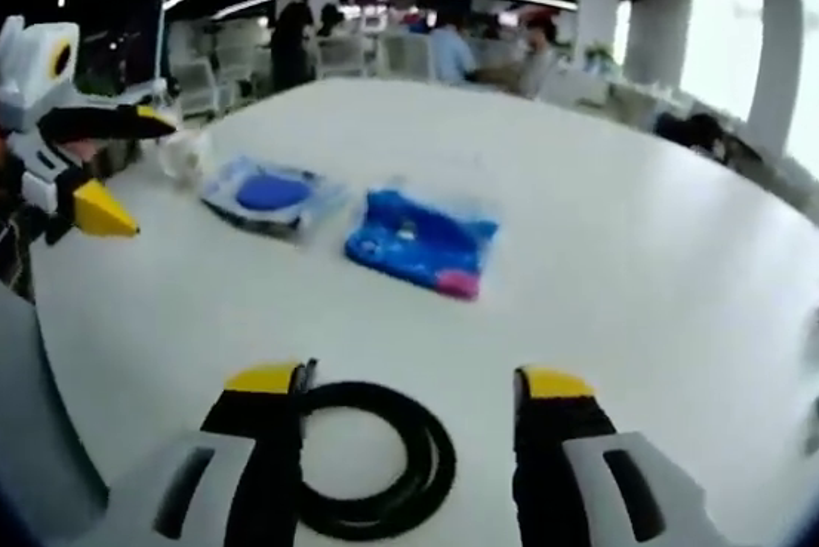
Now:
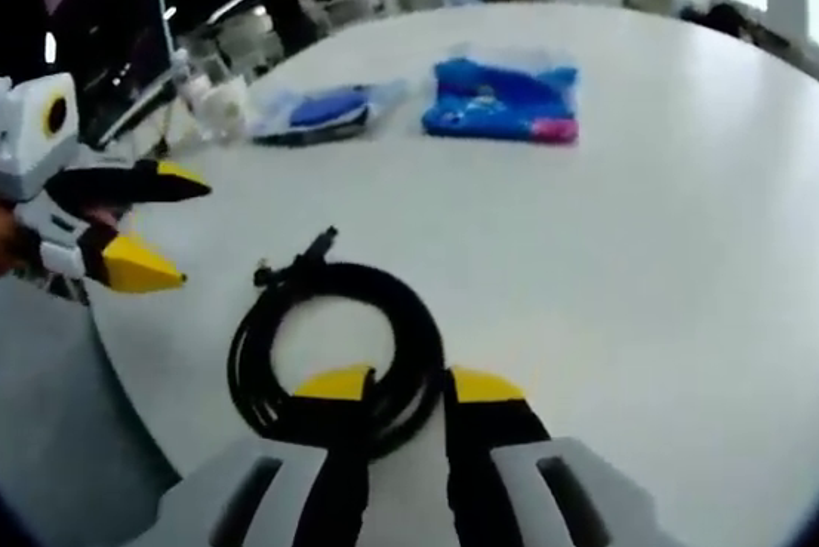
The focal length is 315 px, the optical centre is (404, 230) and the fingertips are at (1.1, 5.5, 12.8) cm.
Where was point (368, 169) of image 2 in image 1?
[286, 282]
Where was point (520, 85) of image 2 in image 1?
[442, 227]
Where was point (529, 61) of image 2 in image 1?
[459, 205]
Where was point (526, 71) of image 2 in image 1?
[451, 217]
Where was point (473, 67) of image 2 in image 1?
[401, 203]
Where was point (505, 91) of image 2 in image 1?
[426, 231]
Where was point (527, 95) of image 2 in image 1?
[446, 240]
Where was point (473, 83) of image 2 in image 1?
[399, 216]
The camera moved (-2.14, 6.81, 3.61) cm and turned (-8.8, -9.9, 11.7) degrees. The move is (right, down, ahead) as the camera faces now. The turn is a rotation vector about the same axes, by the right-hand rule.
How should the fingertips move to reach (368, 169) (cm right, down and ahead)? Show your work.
In image 1: (286, 282)
Lens distortion: too large to triangulate
Depth: about 24.8 cm
Right of the camera = (x - centre x) * depth / focal length = (368 - 404) * 24.8 / 315 = -2.8 cm
Down from the camera = (y - centre y) * depth / focal length = (169 - 230) * 24.8 / 315 = -4.8 cm
Offset = (right, down, depth) - fingertips = (-2.8, -4.8, 24.8) - (1.1, 5.5, 12.8) = (-3.9, -10.3, 12.0) cm
Between the fingers? no
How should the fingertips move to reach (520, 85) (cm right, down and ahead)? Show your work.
In image 1: (442, 227)
Lens distortion: too large to triangulate
Depth: about 23.7 cm
Right of the camera: about 10.0 cm
Down from the camera: about -12.5 cm
Offset = (right, down, depth) - fingertips = (10.0, -12.5, 23.7) - (1.1, 5.5, 12.8) = (8.9, -18.0, 10.9) cm
Between the fingers? no
